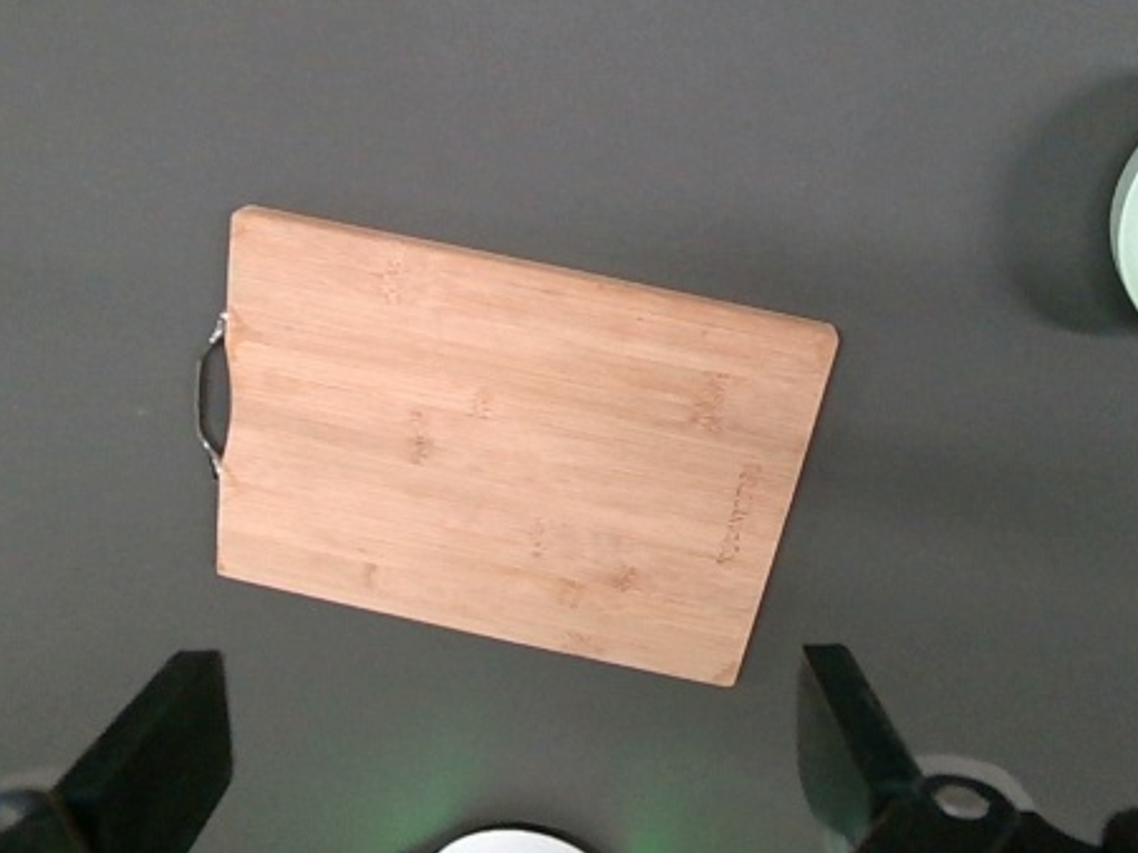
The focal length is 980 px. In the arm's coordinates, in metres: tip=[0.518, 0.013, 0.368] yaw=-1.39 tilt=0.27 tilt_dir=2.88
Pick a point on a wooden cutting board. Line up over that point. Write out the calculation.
Wooden cutting board: pixel (533, 455)
Going straight down, the gripper lands at: (641, 225)
Error right in the image ≈ -0.061 m
Error up in the image ≈ -0.132 m
Image right, in the arm's axes = (cos(yaw), sin(yaw)) = (cos(-1.39), sin(-1.39)) = (0.180, -0.984)
Image up, in the arm's axes = (-sin(yaw), cos(yaw)) = (0.984, 0.180)
Move = error right * image right + error up * image up = -0.061 * (0.180, -0.984) + (-0.132) * (0.984, 0.180) = (-0.141, 0.036) m
New position = tip + move = (0.518, 0.013) + (-0.141, 0.036) = (0.377, 0.049) m
Length of the move = sqrt((-0.141)^2 + 0.036^2) = 0.146 m
Lined up to begin with (within 0.02 m)? 0.146 >= 0.02, so no
